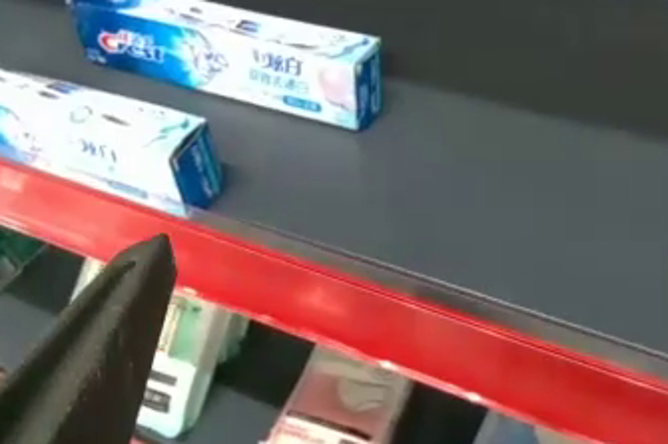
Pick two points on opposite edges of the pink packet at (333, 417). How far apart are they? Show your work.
Real size ≈ 10.9 cm
Edge pixels: (290, 399), (389, 442)
Size in the image = √((389 - 290)² + (442 - 399)²) = 108 px
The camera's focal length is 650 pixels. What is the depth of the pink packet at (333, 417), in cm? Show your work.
Depth = focal length × real size / size in the image = 650 × 10.9 / 108 = 65.6 cm
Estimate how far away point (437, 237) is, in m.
0.29
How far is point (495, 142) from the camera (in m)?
0.34
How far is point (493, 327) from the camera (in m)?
0.27
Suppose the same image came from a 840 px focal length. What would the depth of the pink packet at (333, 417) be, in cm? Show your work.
Depth = focal length × real size / size in the image = 840 × 10.9 / 108 = 84.8 cm
